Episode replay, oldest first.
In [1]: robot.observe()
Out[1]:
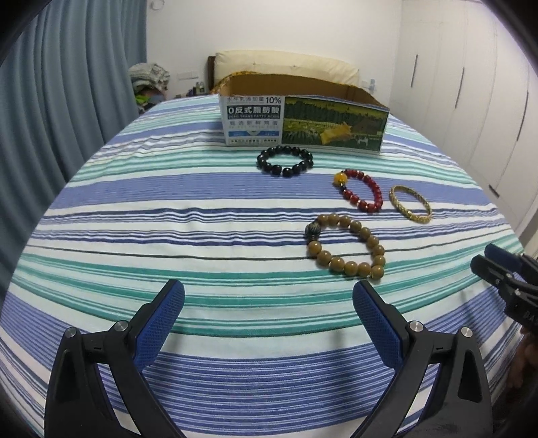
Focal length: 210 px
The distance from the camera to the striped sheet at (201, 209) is 20 cm.
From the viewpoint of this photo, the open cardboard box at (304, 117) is 27 cm away.
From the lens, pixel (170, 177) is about 24 cm away.
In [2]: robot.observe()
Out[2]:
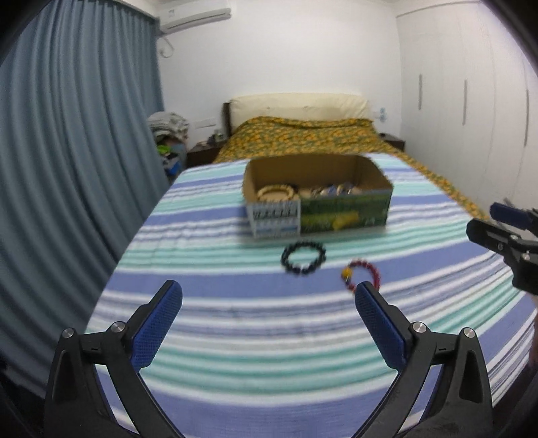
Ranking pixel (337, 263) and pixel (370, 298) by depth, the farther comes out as pixel (337, 263).
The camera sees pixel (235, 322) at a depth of 25 cm.
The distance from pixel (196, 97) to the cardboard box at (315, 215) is 247 cm.
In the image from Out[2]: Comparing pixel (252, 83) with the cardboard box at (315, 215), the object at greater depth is pixel (252, 83).
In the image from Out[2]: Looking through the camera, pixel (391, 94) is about 202 cm away.
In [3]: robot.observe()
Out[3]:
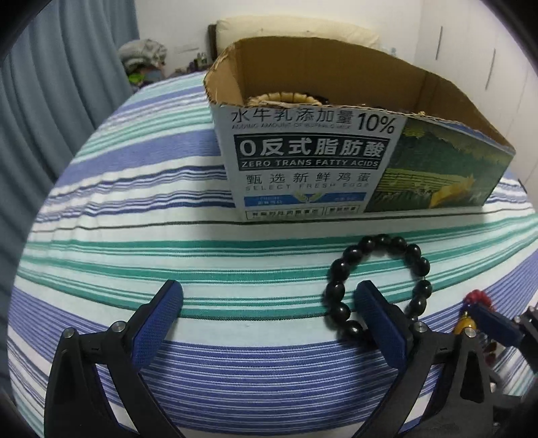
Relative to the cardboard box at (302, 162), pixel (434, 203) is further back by 3 cm.
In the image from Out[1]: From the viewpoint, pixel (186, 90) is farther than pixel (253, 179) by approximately 175 cm.
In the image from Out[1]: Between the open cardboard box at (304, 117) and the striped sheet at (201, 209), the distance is 20 cm.
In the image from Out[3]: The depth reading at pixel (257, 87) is 22 cm.
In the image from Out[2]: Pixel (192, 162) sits 227 cm from the camera.
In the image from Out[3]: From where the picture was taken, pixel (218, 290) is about 11 cm away.
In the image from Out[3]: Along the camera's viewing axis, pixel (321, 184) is 11 cm out.
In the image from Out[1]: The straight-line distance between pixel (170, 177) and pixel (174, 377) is 22 cm.
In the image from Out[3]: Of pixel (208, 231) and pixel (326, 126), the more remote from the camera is pixel (208, 231).
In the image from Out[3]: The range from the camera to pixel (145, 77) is 133 cm.
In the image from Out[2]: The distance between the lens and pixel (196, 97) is 207 cm.
